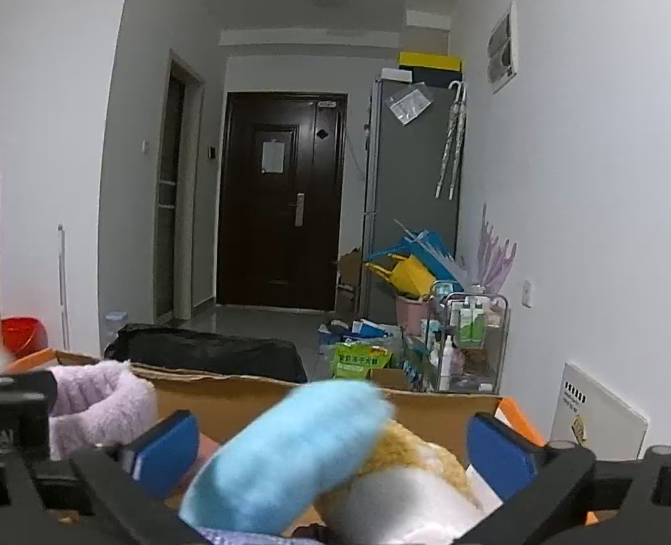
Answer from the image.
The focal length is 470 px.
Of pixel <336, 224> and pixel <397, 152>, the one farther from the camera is pixel <336, 224>.
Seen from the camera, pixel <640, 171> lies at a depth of 0.9 meters.
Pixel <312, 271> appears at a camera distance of 4.6 meters.
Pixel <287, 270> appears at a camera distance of 4.6 meters.
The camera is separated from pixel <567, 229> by 1.2 meters.
